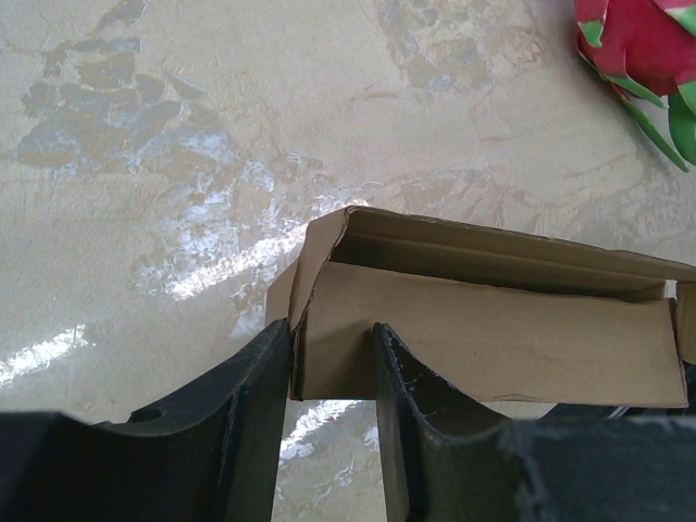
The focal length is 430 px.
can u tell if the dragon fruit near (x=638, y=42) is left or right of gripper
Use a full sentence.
Relative to my fingers, the dragon fruit near (x=638, y=42) is on my right.
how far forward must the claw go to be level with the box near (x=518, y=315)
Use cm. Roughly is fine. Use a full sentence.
Along where the gripper points, the separation between its tips and the box near (x=518, y=315) is 2 centimetres.
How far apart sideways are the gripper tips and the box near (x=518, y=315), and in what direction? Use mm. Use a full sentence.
Measured left/right from the fingertips, the box near (x=518, y=315) sits 76 millimetres to the right.
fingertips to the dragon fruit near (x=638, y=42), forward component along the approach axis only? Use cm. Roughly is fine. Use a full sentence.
Ignoring sideways offset, the dragon fruit near (x=638, y=42) is ahead of the fingertips along the approach axis by 22 centimetres.
